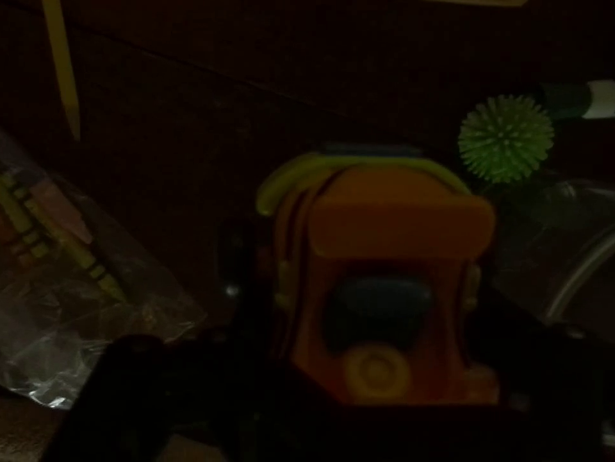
Is the toy located at (400, 228) nearer the camera than the spiky green ball located at (505, 138), or is it the reverse?
Answer:
the toy
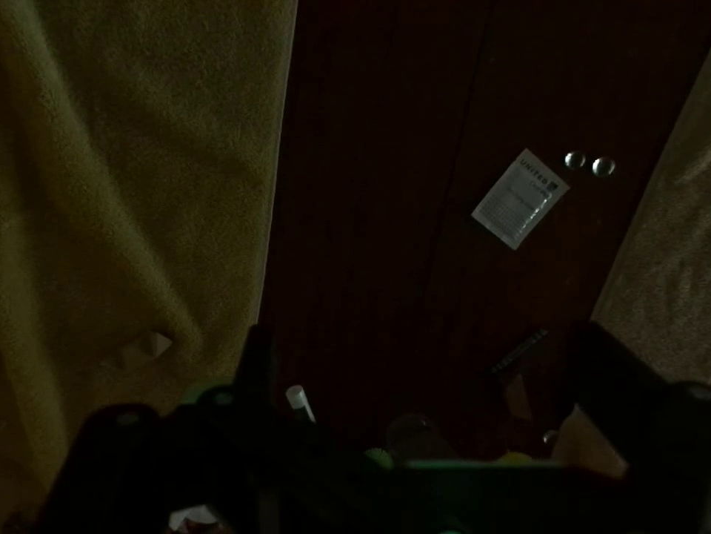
Is the packet located at (519, 199) nearer the camera than point (4, 127), or is it the reverse?
Answer:
point (4, 127)
